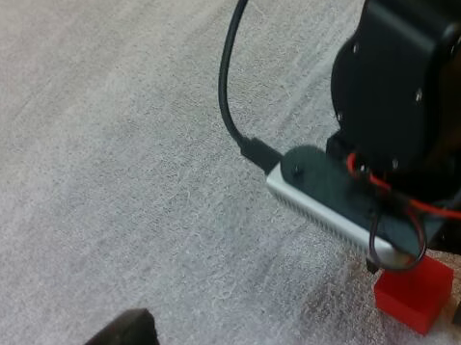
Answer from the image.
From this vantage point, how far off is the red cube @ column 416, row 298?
37.8 cm.
